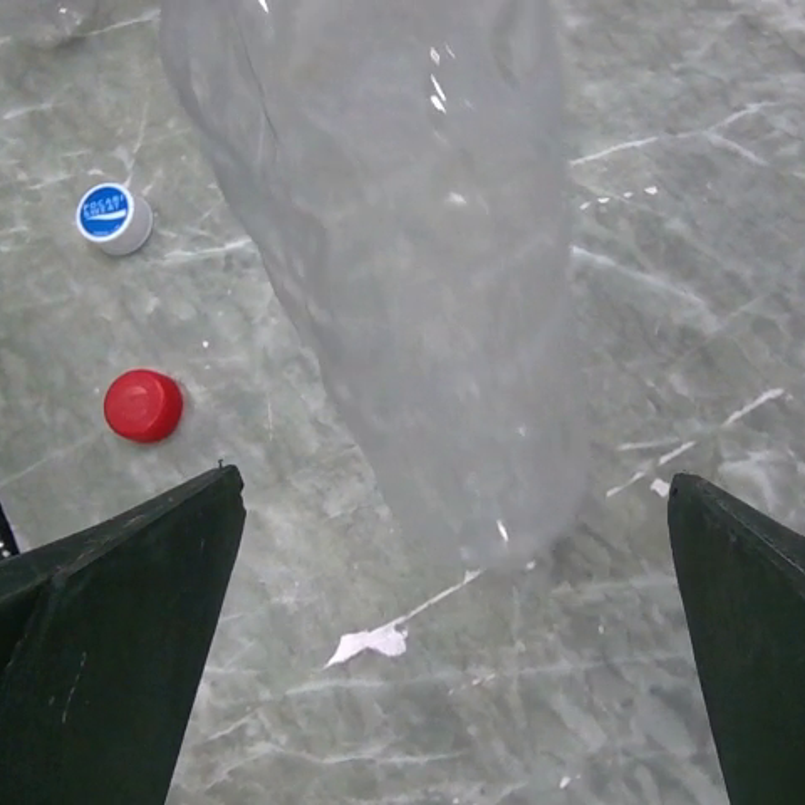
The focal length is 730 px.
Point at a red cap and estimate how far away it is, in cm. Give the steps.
Pixel: (141, 406)
Opposite edges: (103, 406), (183, 406)
Apparent size = 183 - 103 = 80 px
Physical size ≈ 3.4 cm
Distance from the camera = focal length * physical size / apparent size = 730 * 3.4 / 80 = 31.0 cm
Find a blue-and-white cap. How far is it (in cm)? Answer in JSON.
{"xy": [113, 215], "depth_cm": 33.1}
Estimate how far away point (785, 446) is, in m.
0.29
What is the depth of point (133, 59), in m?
0.36
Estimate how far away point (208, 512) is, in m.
0.13
